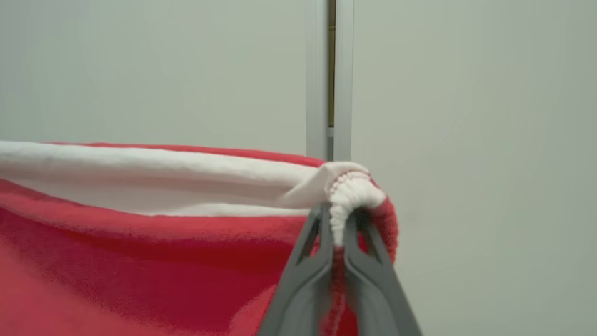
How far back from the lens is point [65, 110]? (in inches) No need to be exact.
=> ~35 inches
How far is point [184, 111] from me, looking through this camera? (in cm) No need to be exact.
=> ~75 centimetres
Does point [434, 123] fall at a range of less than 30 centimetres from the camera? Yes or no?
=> no
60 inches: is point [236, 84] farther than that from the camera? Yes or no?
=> no
